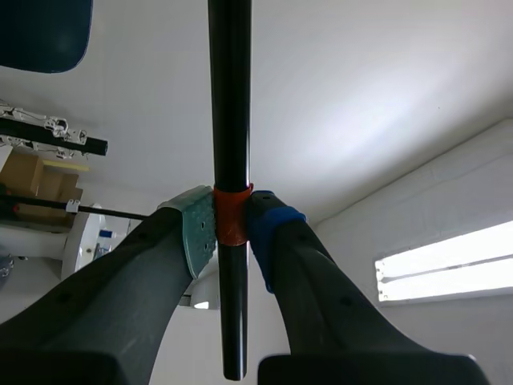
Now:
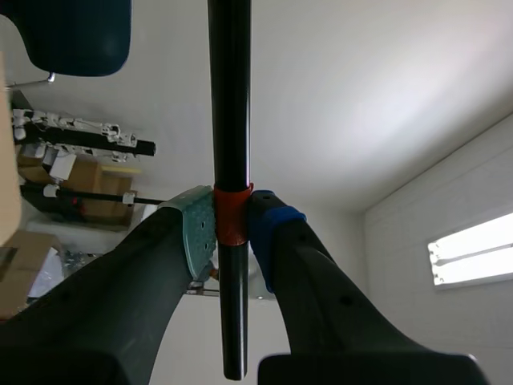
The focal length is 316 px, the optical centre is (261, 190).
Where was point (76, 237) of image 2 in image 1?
[5, 238]
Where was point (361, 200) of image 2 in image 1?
[315, 213]
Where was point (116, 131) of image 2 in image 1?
[63, 126]
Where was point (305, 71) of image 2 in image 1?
[273, 86]
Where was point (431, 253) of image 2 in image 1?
[378, 270]
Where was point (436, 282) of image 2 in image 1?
[380, 299]
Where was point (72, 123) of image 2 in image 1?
[11, 113]
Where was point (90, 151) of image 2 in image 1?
[31, 144]
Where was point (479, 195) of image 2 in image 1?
[424, 219]
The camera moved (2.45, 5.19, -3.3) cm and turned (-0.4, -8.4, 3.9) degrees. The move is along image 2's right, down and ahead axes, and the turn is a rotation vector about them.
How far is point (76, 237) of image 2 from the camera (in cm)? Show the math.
In image 1: (5, 238)
Lens distortion: small
Corrected for the turn = (5, 238) rotated by (0.4, 8.4, -3.9) degrees = (77, 245)
Disparity in y = 245 - 237 = 8 px, too small to triangulate
Estimated depth ≈ 211.3 cm
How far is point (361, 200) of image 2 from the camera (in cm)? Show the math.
In image 1: (315, 213)
Lens distortion: small
Corrected for the turn = (315, 213) rotated by (0.4, 8.4, -3.9) degrees = (366, 206)
Disparity in y = 206 - 200 = 6 px, too small to triangulate
Estimated depth ≈ 266.6 cm
